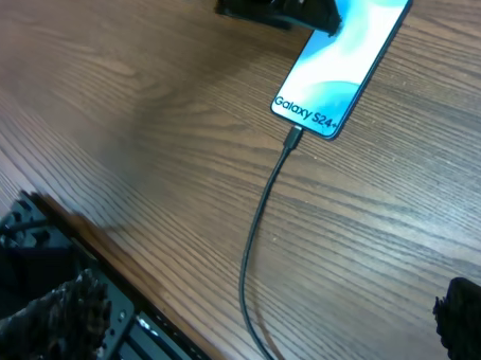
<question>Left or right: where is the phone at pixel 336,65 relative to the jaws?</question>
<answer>right</answer>
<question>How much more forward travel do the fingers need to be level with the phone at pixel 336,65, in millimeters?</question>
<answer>263</answer>
